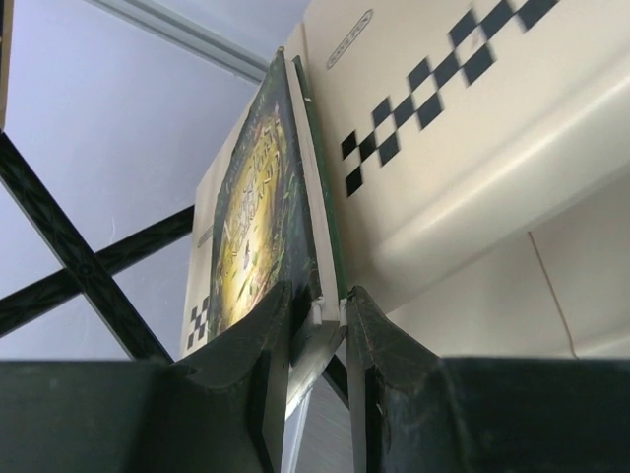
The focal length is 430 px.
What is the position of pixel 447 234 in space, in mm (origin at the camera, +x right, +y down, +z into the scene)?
(45, -1, 143)

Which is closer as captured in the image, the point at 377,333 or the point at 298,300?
the point at 377,333

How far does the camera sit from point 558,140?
11.3 centimetres

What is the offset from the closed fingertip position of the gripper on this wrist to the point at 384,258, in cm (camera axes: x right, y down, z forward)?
(2.5, -1.1, 1.4)

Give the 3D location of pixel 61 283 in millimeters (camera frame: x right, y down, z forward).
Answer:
(-215, 40, 365)

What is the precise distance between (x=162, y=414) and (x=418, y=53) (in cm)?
17.9

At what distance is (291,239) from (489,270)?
25.2 cm

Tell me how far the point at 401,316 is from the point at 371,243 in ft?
0.968

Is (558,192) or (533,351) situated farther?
(533,351)

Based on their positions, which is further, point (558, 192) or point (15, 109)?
point (15, 109)

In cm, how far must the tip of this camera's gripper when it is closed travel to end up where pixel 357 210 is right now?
5.2

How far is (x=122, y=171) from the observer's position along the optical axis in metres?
0.574

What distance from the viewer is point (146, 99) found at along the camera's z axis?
0.597 meters

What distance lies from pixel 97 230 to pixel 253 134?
363 millimetres

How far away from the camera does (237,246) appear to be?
25.9cm

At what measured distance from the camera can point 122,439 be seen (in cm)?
3.4

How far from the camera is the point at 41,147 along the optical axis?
0.530 meters

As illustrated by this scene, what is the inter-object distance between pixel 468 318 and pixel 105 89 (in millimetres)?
531

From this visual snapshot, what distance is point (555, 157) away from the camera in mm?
115

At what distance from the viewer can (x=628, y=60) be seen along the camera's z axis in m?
0.099

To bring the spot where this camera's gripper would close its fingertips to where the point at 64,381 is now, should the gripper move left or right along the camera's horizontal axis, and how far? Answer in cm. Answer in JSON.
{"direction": "left", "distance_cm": 2.1}

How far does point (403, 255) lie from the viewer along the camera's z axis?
157 millimetres

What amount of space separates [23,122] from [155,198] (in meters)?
0.173

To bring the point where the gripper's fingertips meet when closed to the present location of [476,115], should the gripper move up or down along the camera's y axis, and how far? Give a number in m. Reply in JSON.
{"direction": "up", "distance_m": 0.060}

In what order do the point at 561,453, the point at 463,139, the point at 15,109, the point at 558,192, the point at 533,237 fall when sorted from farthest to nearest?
1. the point at 15,109
2. the point at 533,237
3. the point at 463,139
4. the point at 558,192
5. the point at 561,453

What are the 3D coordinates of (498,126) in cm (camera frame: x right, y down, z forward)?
(5.7, -3.4, 13.0)

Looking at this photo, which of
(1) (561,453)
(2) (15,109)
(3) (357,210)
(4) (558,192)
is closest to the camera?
(1) (561,453)
